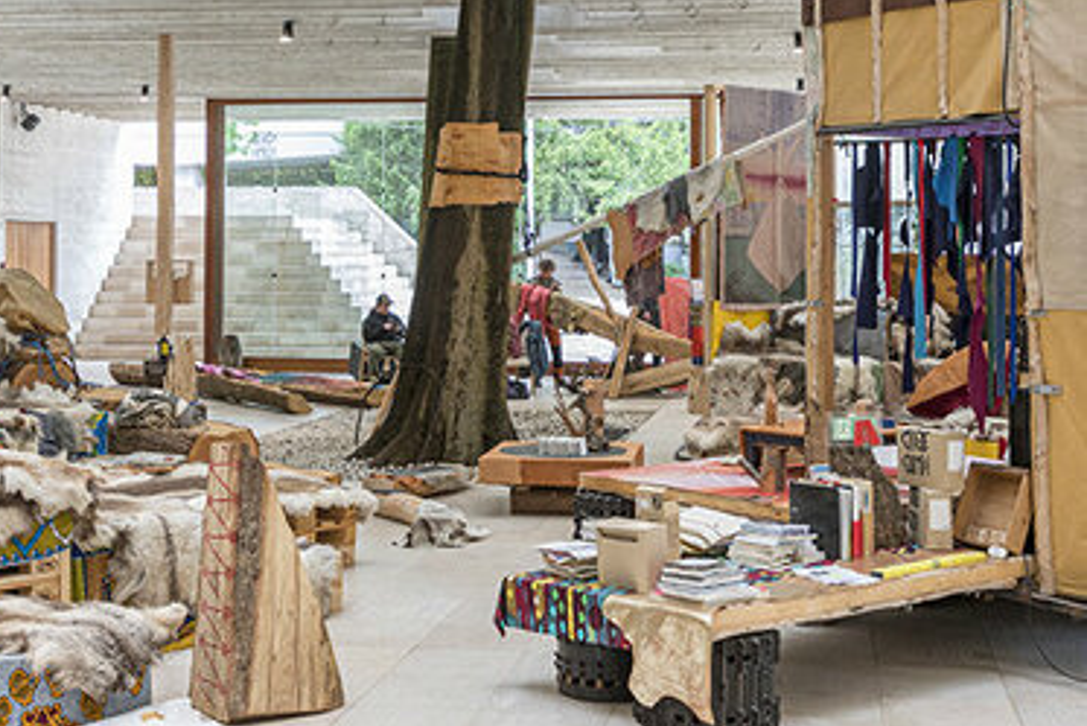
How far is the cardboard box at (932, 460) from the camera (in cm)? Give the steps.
Edge pixels: (931, 426), (931, 490)
Actual size ≈ 22.6 cm
Size in pixels = 490 − 426 = 64 px
Focal length ≈ 1740 px
Distance from the camera = focal length × actual size / size in pixels = 1740 × 22.6 / 64 = 614.4 cm
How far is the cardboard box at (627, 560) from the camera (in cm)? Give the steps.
Edge pixels: (635, 519), (635, 593)
Actual size ≈ 22.4 cm
Size in pixels = 593 − 519 = 74 px
Distance from the camera = focal length × actual size / size in pixels = 1740 × 22.4 / 74 = 526.7 cm
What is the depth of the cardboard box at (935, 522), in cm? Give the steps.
Edge pixels: (932, 489), (932, 549)
Actual size ≈ 20.8 cm
Size in pixels = 549 − 489 = 60 px
Distance from the camera = focal length × actual size / size in pixels = 1740 × 20.8 / 60 = 603.2 cm
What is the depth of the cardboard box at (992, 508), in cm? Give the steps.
Edge pixels: (989, 462), (989, 551)
Actual size ≈ 31.3 cm
Size in pixels = 551 − 462 = 89 px
Distance from the camera = focal length × actual size / size in pixels = 1740 × 31.3 / 89 = 611.9 cm
